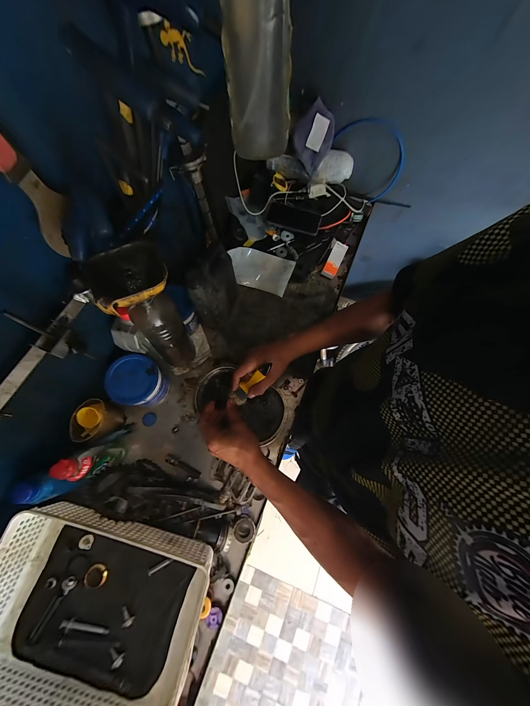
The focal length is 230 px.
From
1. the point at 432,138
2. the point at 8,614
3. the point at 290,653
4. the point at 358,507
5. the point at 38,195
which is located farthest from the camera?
the point at 290,653

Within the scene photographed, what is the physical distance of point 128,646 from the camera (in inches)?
15.19

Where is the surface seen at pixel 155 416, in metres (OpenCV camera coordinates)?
(-0.258, 0.150, 0.554)

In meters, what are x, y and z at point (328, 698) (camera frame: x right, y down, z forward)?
(0.277, 1.500, 1.019)

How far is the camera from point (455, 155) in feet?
1.996

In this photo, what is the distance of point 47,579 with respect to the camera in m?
0.404

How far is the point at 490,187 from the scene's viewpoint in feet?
2.059

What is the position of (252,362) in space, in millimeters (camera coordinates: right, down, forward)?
(-25, 19, 474)

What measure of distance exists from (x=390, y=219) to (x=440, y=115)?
264 millimetres

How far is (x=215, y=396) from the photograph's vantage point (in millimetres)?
571

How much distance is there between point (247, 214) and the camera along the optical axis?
0.646 m

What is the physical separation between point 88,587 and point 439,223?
49.55 inches

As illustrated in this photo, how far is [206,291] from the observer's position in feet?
1.600

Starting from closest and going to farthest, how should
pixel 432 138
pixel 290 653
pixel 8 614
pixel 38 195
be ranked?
pixel 38 195 < pixel 8 614 < pixel 432 138 < pixel 290 653

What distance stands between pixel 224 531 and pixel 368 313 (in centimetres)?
50.4

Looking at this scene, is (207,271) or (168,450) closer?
(207,271)

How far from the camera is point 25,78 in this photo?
9.21 inches

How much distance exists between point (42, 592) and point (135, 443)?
0.255 m

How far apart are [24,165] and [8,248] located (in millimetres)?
98

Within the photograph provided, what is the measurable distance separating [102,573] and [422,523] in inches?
20.86

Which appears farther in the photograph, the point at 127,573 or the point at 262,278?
the point at 262,278

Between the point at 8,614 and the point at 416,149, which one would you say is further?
the point at 416,149

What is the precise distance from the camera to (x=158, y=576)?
16.32 inches
